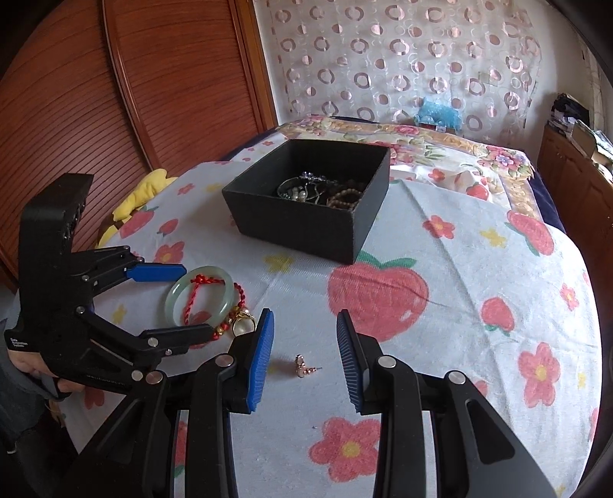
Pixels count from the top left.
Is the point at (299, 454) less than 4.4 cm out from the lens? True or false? False
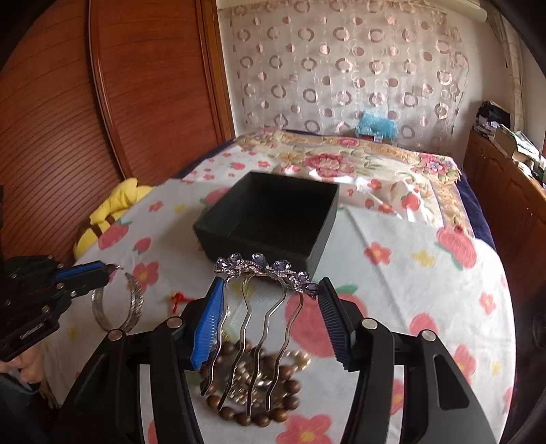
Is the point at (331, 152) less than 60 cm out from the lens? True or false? False
